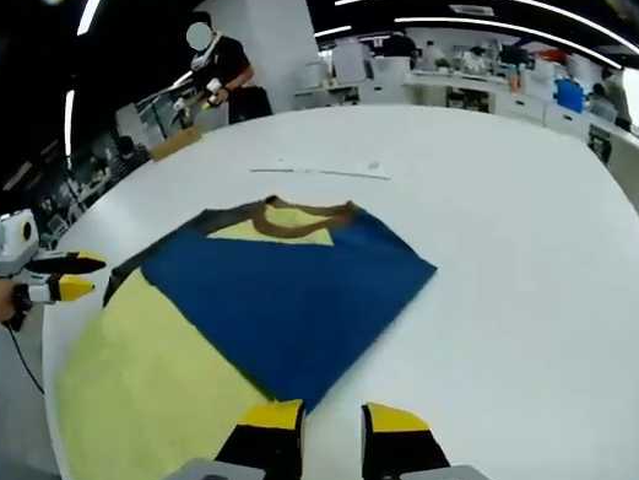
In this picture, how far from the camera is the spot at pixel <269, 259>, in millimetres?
Maybe 240 mm.
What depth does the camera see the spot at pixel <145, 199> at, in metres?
About 0.617 m.
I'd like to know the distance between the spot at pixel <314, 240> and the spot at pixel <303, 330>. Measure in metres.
It comes to 0.101 m.
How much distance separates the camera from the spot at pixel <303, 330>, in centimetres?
Approximately 16.9 cm.
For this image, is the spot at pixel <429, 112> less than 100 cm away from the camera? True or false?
true
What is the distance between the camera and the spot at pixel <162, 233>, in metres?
I'd say 0.381 m.
